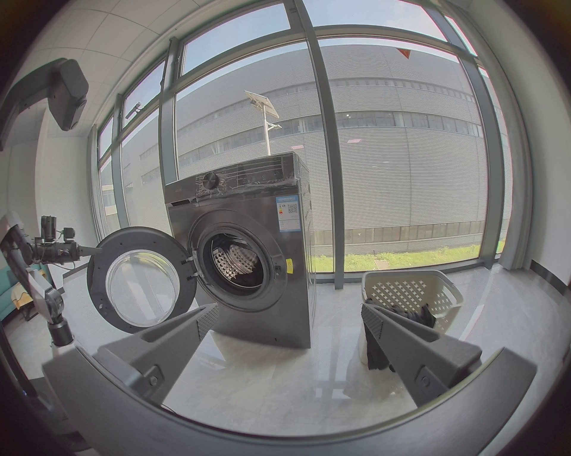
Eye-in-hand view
Input: Find the distance between the spot at (x=159, y=158) and the camera. Measure in m. Format: JSON
Output: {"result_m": 1.142}
Input: Find the distance between the spot at (x=210, y=216) and the camera. Measure in m. Format: JSON
Output: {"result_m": 0.534}
Input: How far is the spot at (x=197, y=234) from me, looking through this camera, in m? Format: JSON
Output: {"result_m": 0.577}
